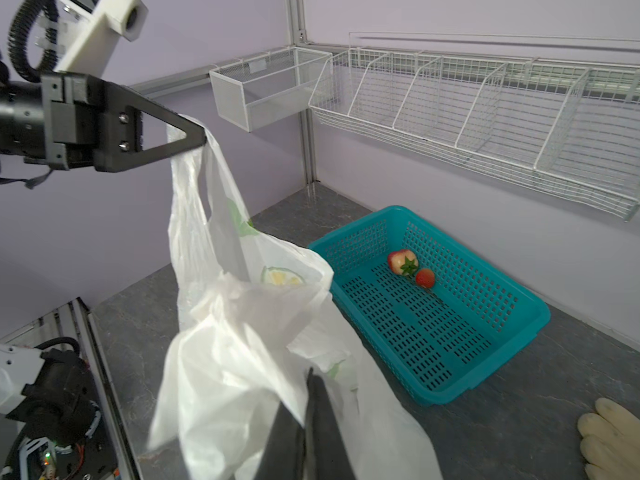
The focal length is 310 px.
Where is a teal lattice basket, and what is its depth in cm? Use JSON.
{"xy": [444, 334], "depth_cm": 57.7}
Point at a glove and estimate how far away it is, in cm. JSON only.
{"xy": [639, 471], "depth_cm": 39.8}
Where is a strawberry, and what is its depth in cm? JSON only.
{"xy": [425, 274], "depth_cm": 65.2}
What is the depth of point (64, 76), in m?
0.219
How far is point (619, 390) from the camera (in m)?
0.482
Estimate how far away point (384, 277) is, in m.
0.696
